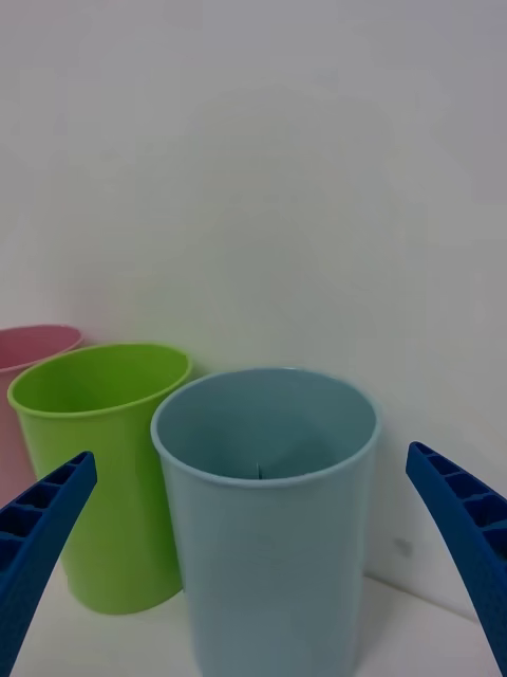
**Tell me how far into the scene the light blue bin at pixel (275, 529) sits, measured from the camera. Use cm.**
24.5cm

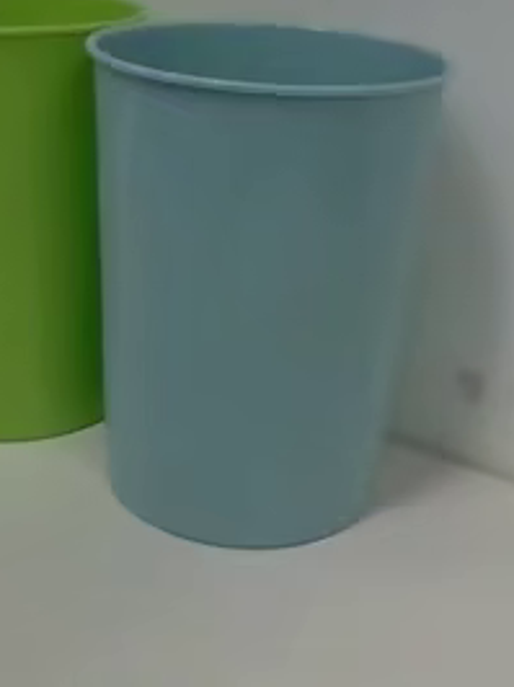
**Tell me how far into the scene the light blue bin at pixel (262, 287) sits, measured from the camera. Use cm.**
44.7cm

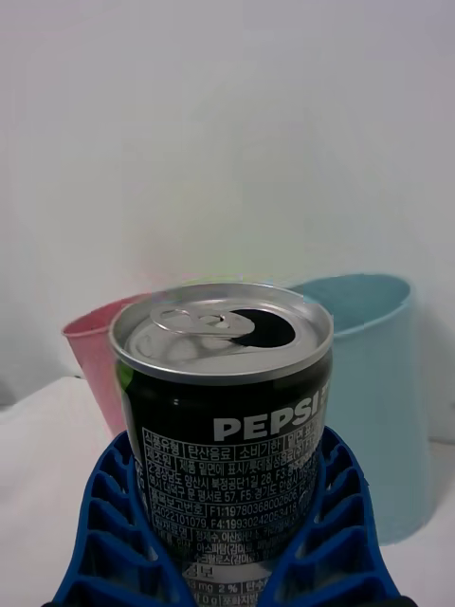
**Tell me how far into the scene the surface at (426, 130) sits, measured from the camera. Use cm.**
33.4cm

